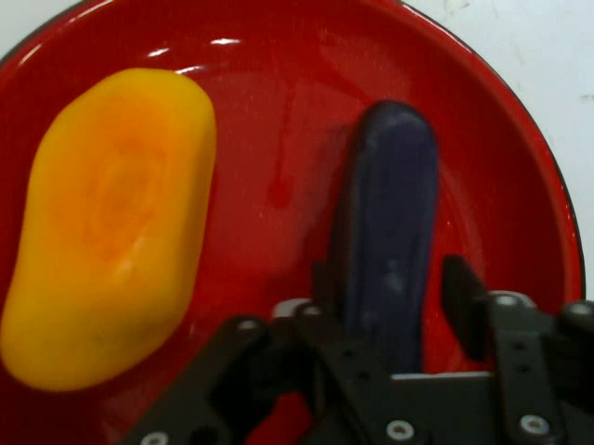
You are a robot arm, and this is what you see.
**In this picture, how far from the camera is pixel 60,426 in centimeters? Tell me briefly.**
About 21.1 centimeters.

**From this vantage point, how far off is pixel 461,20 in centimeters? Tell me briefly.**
30.6 centimeters or so.

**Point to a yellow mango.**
111,223

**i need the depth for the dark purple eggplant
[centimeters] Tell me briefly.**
Looks like 19.0 centimeters.

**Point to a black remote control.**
I don't see any black remote control in this image.

